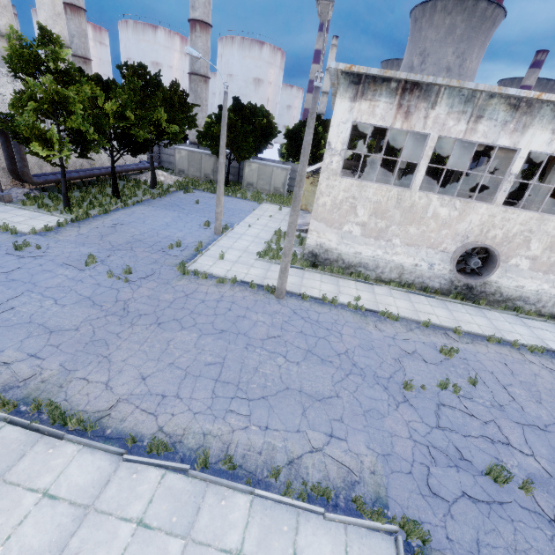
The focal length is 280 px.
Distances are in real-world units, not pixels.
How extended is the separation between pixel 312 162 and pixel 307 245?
2385cm

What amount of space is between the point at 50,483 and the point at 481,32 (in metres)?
113

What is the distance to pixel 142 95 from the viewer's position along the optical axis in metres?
22.4

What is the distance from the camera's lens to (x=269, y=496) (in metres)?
6.01

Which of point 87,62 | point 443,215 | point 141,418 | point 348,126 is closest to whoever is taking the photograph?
point 141,418

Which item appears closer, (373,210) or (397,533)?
(397,533)

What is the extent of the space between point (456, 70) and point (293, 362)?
10259 cm

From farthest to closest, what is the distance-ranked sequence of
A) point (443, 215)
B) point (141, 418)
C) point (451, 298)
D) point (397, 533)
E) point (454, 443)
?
point (451, 298), point (443, 215), point (454, 443), point (141, 418), point (397, 533)

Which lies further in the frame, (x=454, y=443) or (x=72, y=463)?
(x=454, y=443)

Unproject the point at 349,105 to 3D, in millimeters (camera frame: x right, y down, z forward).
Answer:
(3429, -8222, 13414)

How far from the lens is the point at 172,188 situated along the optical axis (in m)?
30.1

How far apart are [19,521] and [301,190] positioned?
451 inches

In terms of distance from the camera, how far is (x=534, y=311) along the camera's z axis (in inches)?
631

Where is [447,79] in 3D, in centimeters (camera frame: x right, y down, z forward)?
(727, -848, 1203)

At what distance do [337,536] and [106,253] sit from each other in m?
15.1

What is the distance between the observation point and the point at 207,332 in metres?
10.5

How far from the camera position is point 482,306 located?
51.6 ft

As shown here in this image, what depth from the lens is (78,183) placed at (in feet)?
85.6

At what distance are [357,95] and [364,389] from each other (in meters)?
12.9

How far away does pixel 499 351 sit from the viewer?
12.3 meters

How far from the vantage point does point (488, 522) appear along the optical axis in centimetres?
632

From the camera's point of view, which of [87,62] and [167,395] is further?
[87,62]

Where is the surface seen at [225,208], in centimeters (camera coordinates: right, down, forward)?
(-480, -645, 2628)
